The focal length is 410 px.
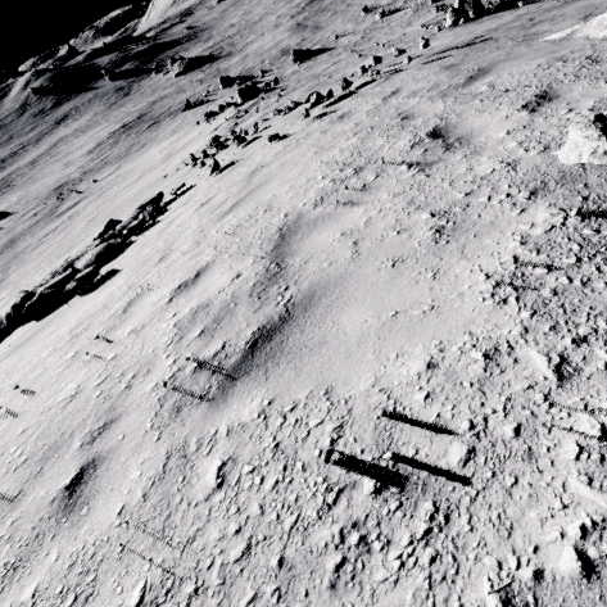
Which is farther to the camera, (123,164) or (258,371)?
(123,164)

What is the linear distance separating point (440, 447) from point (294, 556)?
697 mm

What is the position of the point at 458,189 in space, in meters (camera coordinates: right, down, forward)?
(1.28, -0.93, 3.36)

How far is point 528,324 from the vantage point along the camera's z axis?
1888mm

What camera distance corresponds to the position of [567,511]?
1213mm

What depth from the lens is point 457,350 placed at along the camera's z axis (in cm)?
194

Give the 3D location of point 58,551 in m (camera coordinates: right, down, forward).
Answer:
(-1.27, 1.29, 2.14)

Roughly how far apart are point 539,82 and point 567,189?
291 centimetres

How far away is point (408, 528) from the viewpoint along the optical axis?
1.40 metres

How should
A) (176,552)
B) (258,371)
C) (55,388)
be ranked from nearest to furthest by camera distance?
(176,552) → (258,371) → (55,388)

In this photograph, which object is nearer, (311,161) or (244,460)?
(244,460)

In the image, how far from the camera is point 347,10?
5894 centimetres

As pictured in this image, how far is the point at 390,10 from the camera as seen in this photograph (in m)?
47.3

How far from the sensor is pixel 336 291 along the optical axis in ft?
9.46

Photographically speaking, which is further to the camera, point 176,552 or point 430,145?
point 430,145

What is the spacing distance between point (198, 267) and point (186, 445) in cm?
273

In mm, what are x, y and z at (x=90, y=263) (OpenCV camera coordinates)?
(-4711, -868, 9353)

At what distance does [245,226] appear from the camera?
5.11 metres

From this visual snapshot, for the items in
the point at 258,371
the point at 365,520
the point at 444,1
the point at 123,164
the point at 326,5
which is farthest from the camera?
the point at 326,5

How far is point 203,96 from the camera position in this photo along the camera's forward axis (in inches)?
2071

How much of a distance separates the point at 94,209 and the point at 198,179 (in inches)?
666

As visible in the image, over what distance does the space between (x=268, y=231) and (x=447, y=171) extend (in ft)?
6.30

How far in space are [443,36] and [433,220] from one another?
22396 mm
